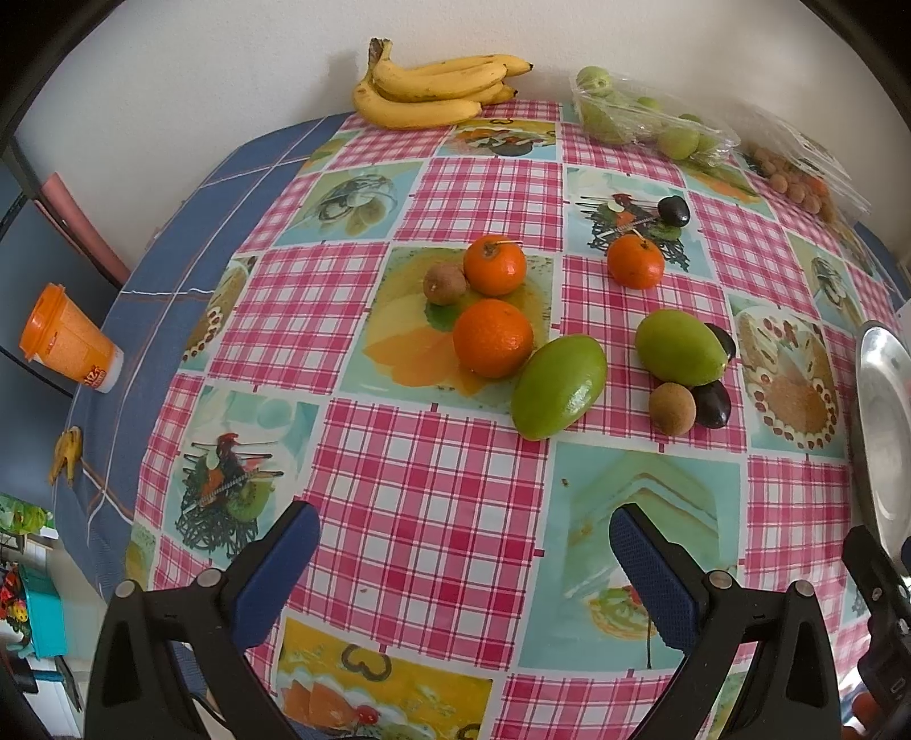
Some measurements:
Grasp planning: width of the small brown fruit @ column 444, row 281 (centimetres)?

My estimate is 2.6 centimetres.

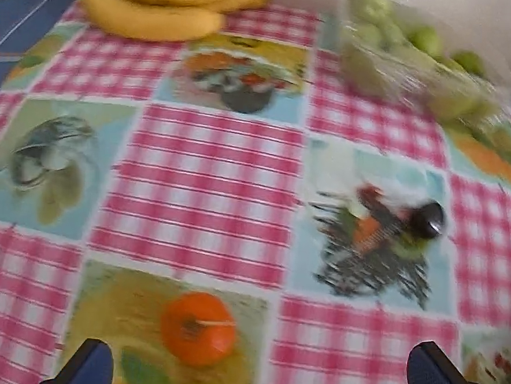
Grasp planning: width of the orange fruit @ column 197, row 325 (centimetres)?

My estimate is 3.7 centimetres.

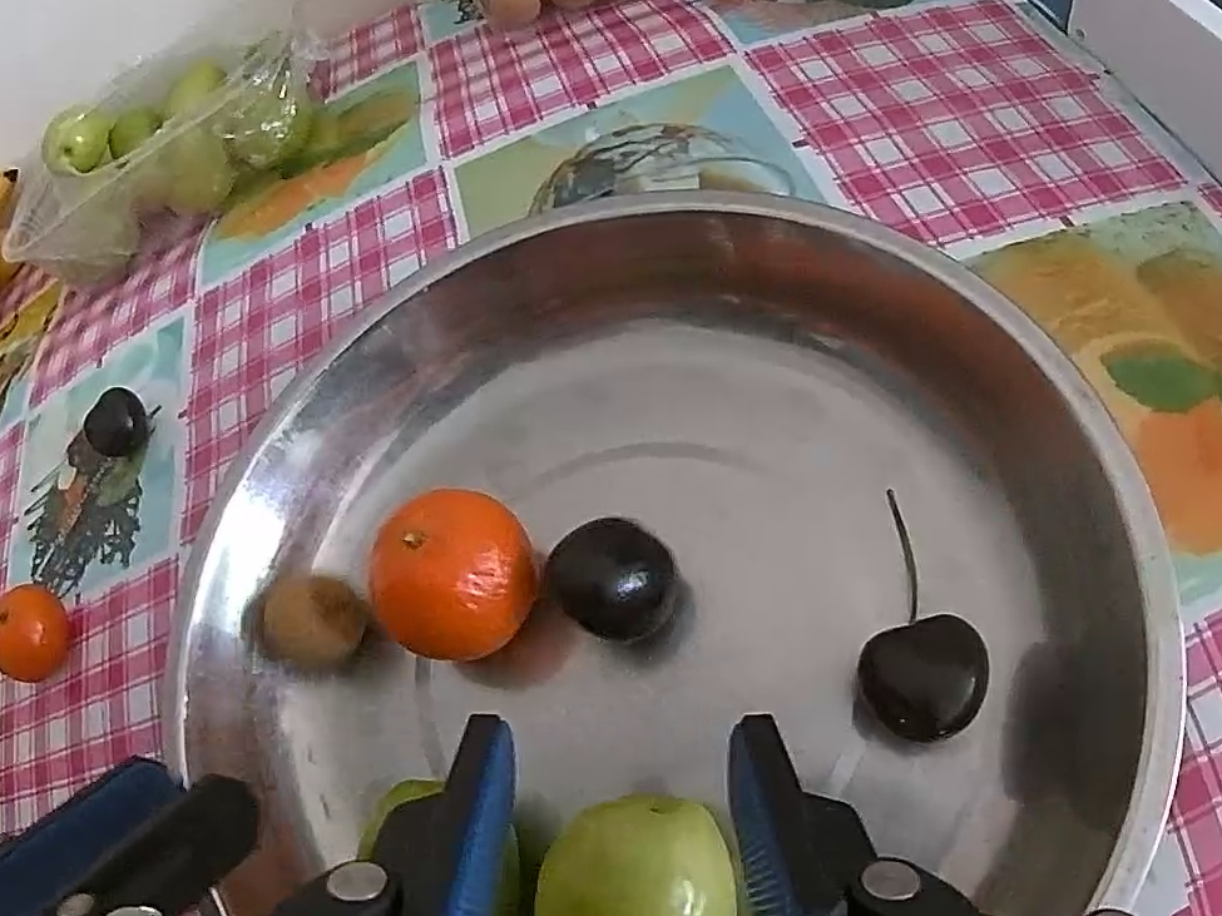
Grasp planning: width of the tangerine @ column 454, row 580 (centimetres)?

My estimate is 3.9 centimetres.

